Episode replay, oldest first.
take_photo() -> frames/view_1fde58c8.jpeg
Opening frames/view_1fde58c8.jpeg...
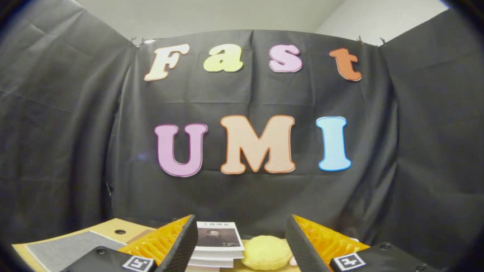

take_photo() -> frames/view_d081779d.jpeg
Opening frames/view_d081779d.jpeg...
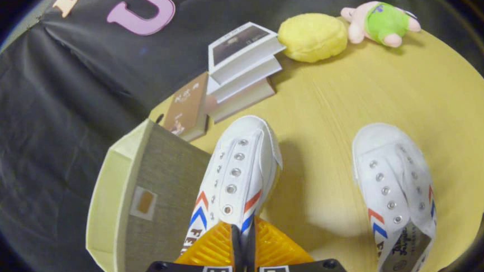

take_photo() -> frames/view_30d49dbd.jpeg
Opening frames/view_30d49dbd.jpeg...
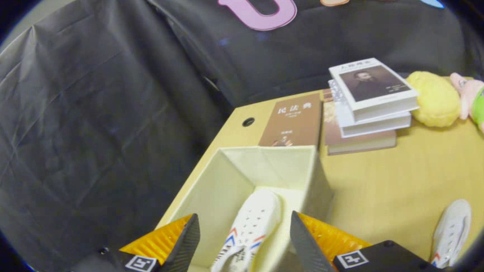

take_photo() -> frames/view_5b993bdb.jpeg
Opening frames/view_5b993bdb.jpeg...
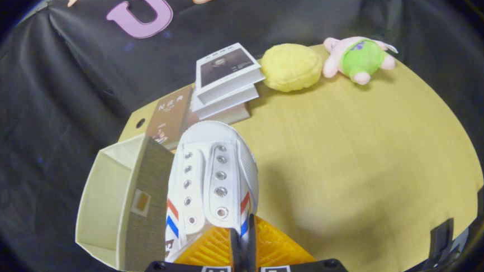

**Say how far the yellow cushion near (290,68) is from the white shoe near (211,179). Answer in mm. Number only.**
364

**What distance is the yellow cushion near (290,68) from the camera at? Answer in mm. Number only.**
393

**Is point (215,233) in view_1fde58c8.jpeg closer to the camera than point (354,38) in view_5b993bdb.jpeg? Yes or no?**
no

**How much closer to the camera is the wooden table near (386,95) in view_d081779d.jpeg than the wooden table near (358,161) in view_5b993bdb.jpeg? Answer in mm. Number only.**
53

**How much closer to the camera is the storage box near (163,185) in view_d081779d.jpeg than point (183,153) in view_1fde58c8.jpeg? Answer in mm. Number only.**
738

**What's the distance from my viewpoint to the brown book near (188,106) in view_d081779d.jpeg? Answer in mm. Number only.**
504

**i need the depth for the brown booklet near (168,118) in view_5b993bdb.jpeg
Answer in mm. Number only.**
550

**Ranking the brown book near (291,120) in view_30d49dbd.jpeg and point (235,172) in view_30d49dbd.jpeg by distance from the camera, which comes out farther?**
brown book near (291,120) in view_30d49dbd.jpeg

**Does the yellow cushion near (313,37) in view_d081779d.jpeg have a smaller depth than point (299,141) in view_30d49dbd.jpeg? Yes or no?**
yes

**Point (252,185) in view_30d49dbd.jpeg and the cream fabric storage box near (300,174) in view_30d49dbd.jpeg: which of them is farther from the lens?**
point (252,185) in view_30d49dbd.jpeg

